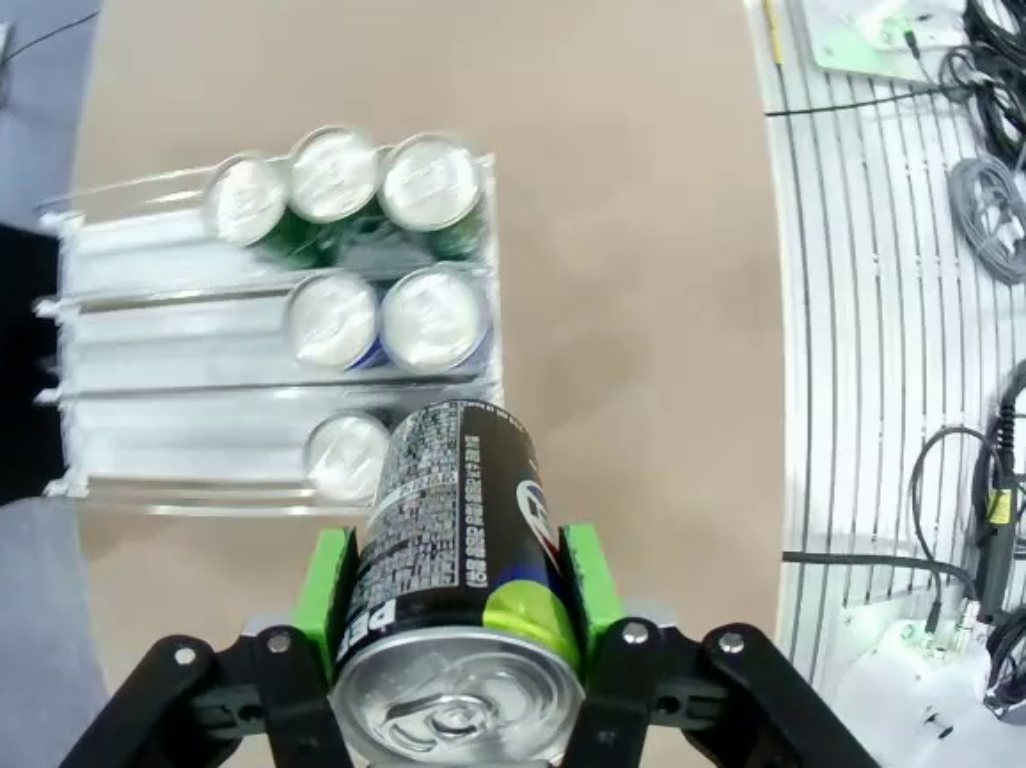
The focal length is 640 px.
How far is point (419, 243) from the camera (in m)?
0.357
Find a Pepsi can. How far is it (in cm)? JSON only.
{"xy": [455, 497], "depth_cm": 14.2}
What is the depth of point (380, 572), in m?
0.123
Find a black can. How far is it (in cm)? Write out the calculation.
Location: (348, 454)
Opposite edges: (335, 502), (353, 413)
Size in pixels = √((353 - 335)² + (502 - 413)²) = 91 px
Physical size ≈ 5.1 cm
Depth = focal length × physical size / size in pixels = 640 × 5.1 / 91 = 35.9 cm
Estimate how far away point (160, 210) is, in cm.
48.3
